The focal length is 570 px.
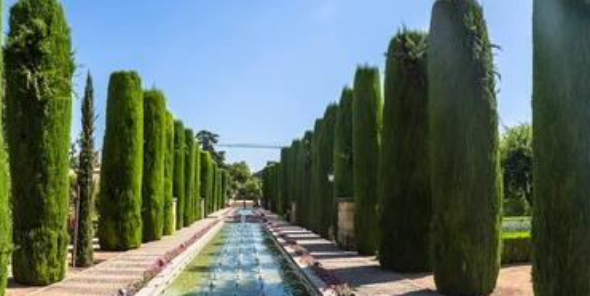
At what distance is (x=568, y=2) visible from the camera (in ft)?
27.2

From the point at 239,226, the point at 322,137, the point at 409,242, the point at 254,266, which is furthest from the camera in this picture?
the point at 239,226

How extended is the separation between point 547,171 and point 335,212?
47.5 ft

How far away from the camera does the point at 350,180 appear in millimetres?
21753

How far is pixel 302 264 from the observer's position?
1577 cm

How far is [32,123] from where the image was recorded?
12163 millimetres

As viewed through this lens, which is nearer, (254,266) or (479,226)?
(479,226)

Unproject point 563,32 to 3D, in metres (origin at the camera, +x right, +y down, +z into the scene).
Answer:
(3.77, -1.62, 8.23)

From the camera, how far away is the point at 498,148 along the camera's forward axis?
11.5 meters

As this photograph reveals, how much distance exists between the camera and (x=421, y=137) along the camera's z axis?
1470cm

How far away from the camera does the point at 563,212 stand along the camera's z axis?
7.95 metres

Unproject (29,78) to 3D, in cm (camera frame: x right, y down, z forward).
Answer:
(-565, -147, 1210)

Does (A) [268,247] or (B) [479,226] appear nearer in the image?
(B) [479,226]

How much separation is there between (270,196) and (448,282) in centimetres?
5480

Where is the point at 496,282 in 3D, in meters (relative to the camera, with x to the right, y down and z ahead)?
(4.19, 2.81, 12.02)

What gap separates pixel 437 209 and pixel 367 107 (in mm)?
7520

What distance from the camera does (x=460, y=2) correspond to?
1226cm

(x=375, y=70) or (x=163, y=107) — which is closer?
(x=375, y=70)

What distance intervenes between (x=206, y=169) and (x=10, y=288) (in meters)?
38.2

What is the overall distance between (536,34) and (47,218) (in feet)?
32.8

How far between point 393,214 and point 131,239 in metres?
10.2

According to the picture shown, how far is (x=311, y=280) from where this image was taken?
13031 mm

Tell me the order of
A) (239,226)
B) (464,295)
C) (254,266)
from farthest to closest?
1. (239,226)
2. (254,266)
3. (464,295)
